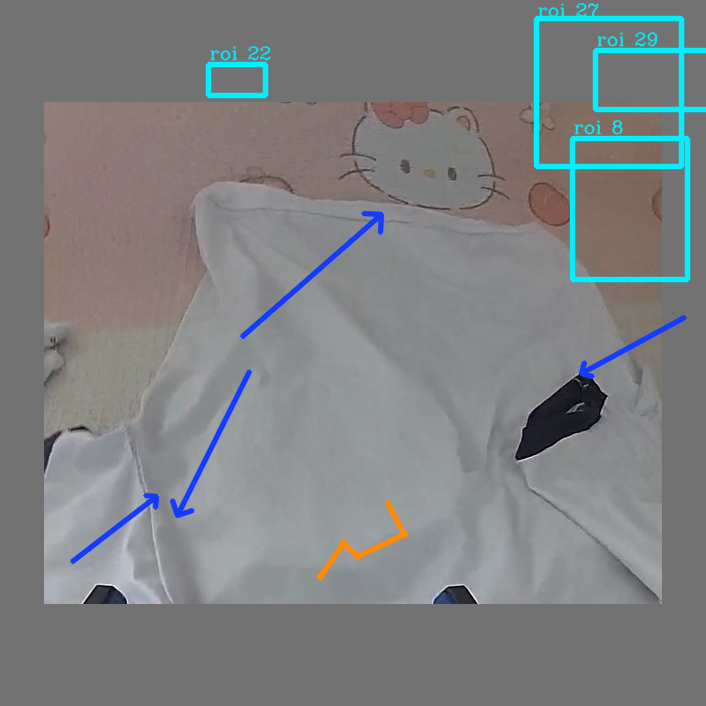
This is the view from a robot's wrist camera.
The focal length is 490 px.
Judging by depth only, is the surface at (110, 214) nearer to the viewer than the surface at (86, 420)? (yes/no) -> No.
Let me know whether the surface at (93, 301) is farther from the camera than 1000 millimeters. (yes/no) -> No.
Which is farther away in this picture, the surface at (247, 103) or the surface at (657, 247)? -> The surface at (657, 247).
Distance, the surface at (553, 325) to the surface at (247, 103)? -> 366 millimeters.
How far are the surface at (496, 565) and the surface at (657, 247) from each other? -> 584 millimeters.
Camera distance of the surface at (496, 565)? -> 231 millimeters.
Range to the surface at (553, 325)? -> 394 millimeters.
